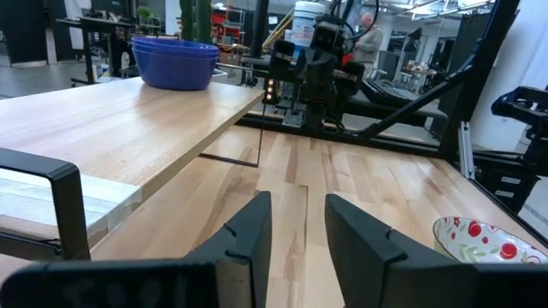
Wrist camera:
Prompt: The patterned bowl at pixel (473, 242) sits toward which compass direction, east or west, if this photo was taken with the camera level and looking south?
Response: West.

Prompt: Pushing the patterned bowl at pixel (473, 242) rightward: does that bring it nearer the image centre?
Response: No.

